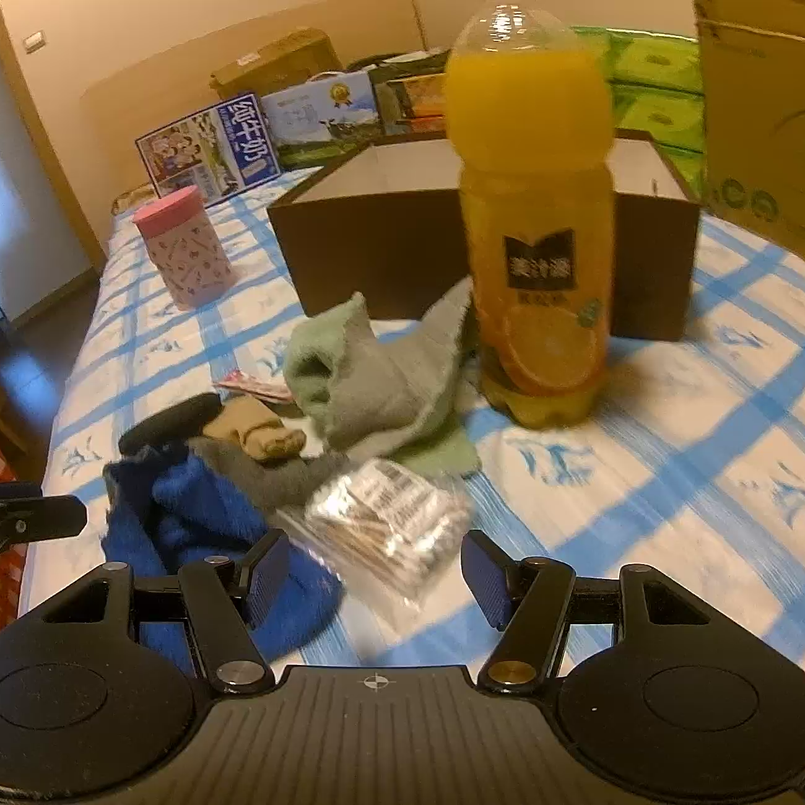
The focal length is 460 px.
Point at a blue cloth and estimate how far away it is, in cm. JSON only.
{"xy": [175, 513], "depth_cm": 25.3}
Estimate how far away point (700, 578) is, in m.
0.186
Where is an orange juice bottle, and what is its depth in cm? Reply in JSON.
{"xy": [529, 121], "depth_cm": 16.6}
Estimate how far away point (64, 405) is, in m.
0.458
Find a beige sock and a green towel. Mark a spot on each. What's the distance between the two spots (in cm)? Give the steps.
Beige sock: pixel (247, 423), depth ≈ 30.0 cm
Green towel: pixel (374, 398), depth ≈ 27.8 cm
Difference in the image plane ≈ 8.6 cm
Depth difference = 30.0 − 27.8 = 2.2 cm
Straight-line distance = √(difference in the image plane² + depth difference²) = √(8.6² + 2.2²) = 8.9 cm
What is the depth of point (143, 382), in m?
0.437
